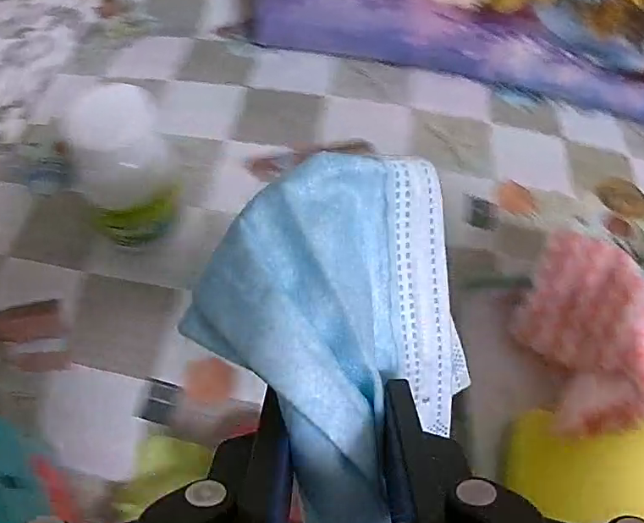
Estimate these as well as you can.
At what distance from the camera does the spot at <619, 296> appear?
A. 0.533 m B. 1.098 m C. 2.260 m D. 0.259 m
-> D
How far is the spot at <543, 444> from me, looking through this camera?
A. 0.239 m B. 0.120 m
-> A
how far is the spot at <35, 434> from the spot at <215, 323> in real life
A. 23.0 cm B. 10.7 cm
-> A
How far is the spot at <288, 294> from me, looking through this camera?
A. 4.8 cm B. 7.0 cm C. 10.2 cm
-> C
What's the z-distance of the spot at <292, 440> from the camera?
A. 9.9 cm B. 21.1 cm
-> A
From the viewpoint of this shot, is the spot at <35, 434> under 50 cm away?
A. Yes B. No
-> A
